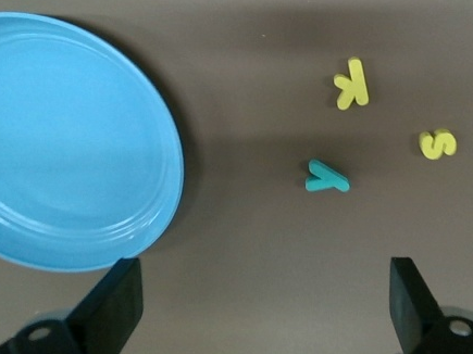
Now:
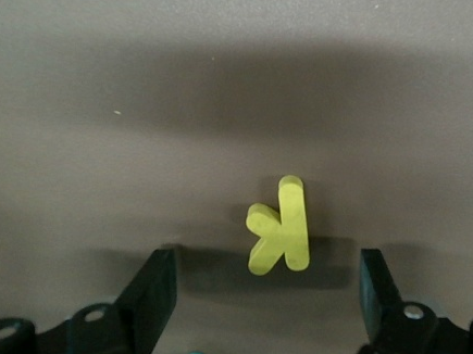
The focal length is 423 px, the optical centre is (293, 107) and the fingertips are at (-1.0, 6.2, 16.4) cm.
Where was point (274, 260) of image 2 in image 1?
[350, 100]
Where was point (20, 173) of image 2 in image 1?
[217, 72]
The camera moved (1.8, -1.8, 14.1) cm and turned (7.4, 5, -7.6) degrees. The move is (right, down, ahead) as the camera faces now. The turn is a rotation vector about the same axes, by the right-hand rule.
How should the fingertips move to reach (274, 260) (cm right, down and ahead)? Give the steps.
Same point in image 1: (350, 100)
Lens distortion: small
With the camera's turn undone = (350, 100) rotated by (-7.4, -5, 7.6) degrees = (310, 160)
Disparity in y = 160 - 260 = -100 px
Pixels from centre = 160 - 107 = 53 px
Depth = (focal length × move down - pixels from centre × move ahead) / disparity = (423 × (-1.8) - 53 × 14.1) / (-100) = (-761.4 - 747.3) / (-100) = -1508.7 / (-100) = 15.1 cm
Right of the camera = (x - centre x) × depth / focal length = (274 - 293) × 15.1 / 423 = -0.7 cm
Down from the camera = (y - centre y) × depth / focal length = (260 - 107) × 15.1 / 423 = 5.5 cm
Offset = (right, down, depth) - fingertips = (-0.7, 5.5, 15.1) - (-1.0, 6.2, 16.4) = (0.3, -0.7, -1.3) cm
Is that point where the fingertips would close? yes
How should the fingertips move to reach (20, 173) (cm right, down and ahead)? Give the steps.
Same point in image 1: (217, 72)
Lens distortion: small
With the camera's turn undone = (217, 72) rotated by (-7.4, -5, 7.6) degrees = (180, 114)
Disparity in x = 180 - 20 = 160 px
Pixels from centre = 180 - 293 = -113 px
Depth = (focal length × move right - pixels from centre × move ahead) / disparity = (423 × 1.8 - (-113) × 14.1) / 160 = (761.4 - (-1593.3)) / 160 = 2354.7 / 160 = 14.7 cm
Right of the camera = (x - centre x) × depth / focal length = (20 - 293) × 14.7 / 423 = -9.5 cm
Down from the camera = (y - centre y) × depth / focal length = (173 - 107) × 14.7 / 423 = 2.3 cm
Offset = (right, down, depth) - fingertips = (-9.5, 2.3, 14.7) - (-1.0, 6.2, 16.4) = (-8.5, -3.9, -1.7) cm
Is that point where the fingertips would close? no
